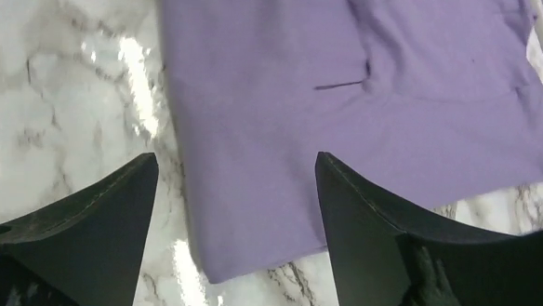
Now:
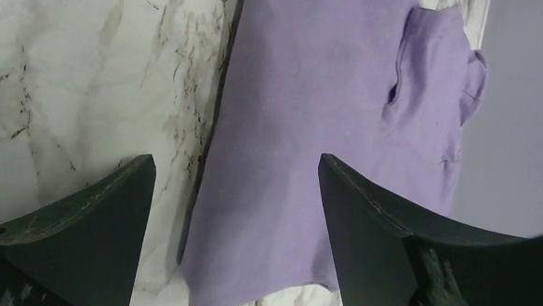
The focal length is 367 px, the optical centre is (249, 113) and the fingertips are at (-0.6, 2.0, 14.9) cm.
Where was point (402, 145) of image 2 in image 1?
[413, 102]
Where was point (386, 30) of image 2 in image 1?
[282, 42]
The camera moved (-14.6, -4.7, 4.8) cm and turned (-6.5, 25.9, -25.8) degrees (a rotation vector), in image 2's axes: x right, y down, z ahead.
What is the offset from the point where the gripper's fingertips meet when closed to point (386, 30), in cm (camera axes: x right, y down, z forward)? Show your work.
Match in image 1: (282, 42)
Lens distortion: small
Corrected for the turn = (282, 42) rotated by (6.5, -25.9, 25.8) degrees = (155, -21)
Shift in x = 155 - 386 = -231 px
Pixels from centre = 155 - 249 = -94 px
Depth = (focal length * move right - pixels from centre * move ahead) / shift = (367 * (-14.6) - (-94) * 4.8) / (-231) = (-5358.2 - (-451.2)) / (-231) = -4907 / (-231) = 21.2 cm
Right of the camera = (x - centre x) * depth / focal length = (386 - 249) * 21.2 / 367 = 7.9 cm
Down from the camera = (y - centre y) * depth / focal length = (30 - 113) * 21.2 / 367 = -4.8 cm
From the fingertips = (right, down, depth) - fingertips = (7.9, -4.8, 21.2) - (-0.6, 2.0, 14.9) = (8.5, -6.8, 6.3) cm
Is that point where the fingertips would close? no
